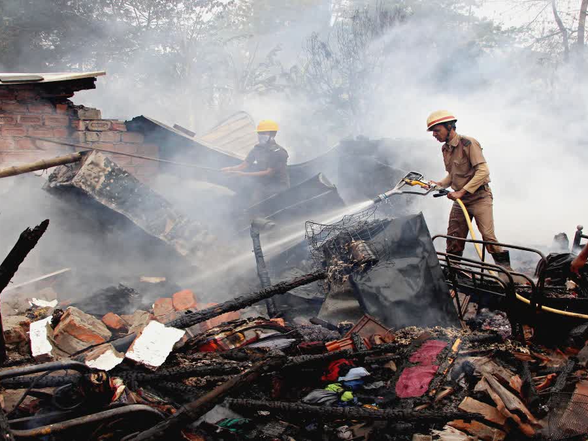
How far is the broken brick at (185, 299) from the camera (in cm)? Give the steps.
Opposite edges: (171, 300), (196, 300)
Real span ≈ 31.7 cm
Span in the image = 196 − 171 = 25 px
Focal length ≈ 480 px
Depth = focal length × real span ÷ span in the image = 480 × 31.7 ÷ 25 = 608.6 cm
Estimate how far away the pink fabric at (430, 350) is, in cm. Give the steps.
Opposite edges: (408, 361), (447, 343)
Real span ≈ 36.1 cm
Span in the image = √((447 − 408)² + (361 − 343)²) = 43 px
Depth = focal length × real span ÷ span in the image = 480 × 36.1 ÷ 43 = 403.0 cm
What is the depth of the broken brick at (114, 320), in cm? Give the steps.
Opposite edges: (102, 317), (127, 327)
Real span ≈ 30.1 cm
Span in the image = √((127 − 102)² + (327 − 317)²) = 27 px
Depth = focal length × real span ÷ span in the image = 480 × 30.1 ÷ 27 = 535.1 cm
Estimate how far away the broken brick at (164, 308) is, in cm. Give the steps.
Opposite edges: (164, 297), (164, 323)
Real span ≈ 32.5 cm
Span in the image = 323 − 297 = 26 px
Depth = focal length × real span ÷ span in the image = 480 × 32.5 ÷ 26 = 600.0 cm
